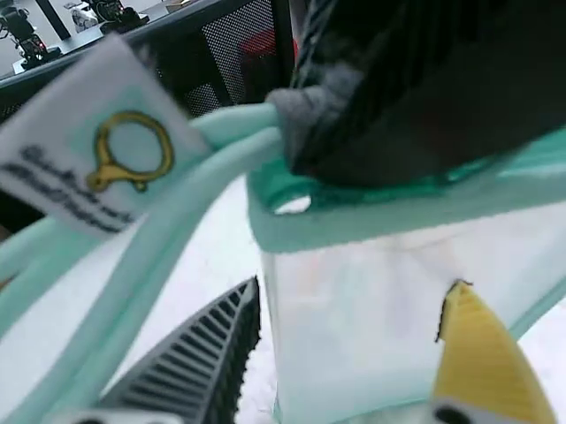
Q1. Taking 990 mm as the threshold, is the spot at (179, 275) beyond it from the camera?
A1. Nope

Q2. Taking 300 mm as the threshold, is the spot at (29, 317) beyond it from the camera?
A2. Yep

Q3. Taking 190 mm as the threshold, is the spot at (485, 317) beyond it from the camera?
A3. Nope

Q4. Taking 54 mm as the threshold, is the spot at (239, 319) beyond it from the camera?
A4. Yep

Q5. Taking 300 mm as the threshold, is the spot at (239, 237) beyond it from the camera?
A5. Yep

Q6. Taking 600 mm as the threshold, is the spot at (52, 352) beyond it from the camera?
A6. Nope

